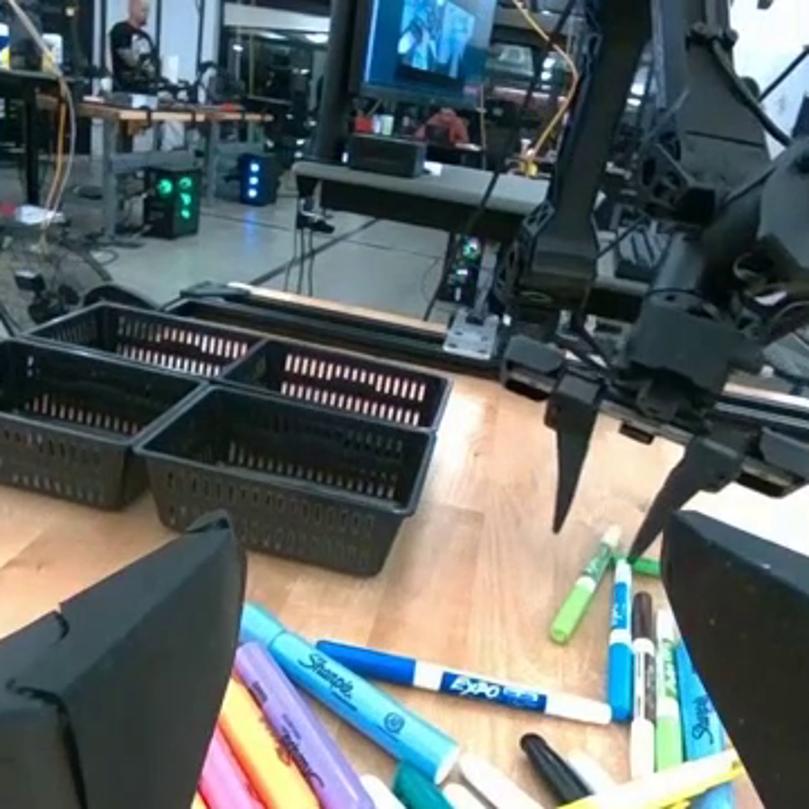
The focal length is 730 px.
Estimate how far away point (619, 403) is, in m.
0.424
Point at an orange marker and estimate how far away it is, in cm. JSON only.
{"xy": [273, 774], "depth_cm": 25.4}
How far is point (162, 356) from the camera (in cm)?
61.2
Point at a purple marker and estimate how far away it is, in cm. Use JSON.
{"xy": [297, 729], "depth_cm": 27.3}
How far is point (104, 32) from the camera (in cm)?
373.5
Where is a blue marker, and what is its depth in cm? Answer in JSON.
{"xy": [398, 670], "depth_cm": 32.7}
